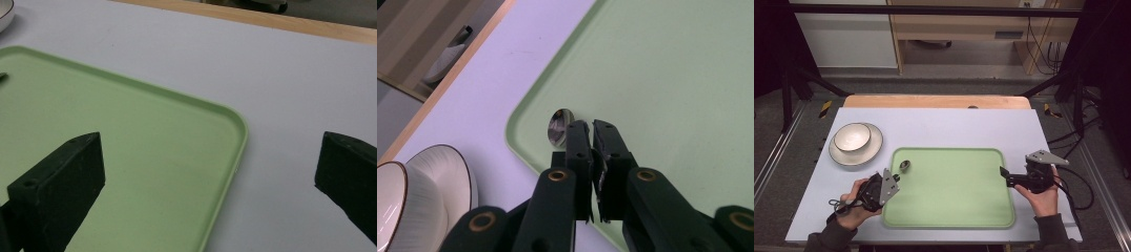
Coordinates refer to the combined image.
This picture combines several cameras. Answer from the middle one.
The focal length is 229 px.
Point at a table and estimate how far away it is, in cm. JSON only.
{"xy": [500, 67], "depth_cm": 33.5}
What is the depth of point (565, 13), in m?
0.316
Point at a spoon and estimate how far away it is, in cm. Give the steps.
Location: (560, 126)
Edge pixels: (552, 144), (566, 108)
Apparent size = √((566 − 552)² + (144 − 108)²) = 39 px
True size ≈ 3.6 cm
Distance = focal length × true size ÷ apparent size = 229 × 3.6 ÷ 39 = 21.1 cm
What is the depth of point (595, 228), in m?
0.171
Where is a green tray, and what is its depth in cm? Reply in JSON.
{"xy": [711, 79], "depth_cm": 17.6}
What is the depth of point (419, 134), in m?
0.366
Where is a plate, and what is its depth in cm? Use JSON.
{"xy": [455, 176], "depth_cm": 26.2}
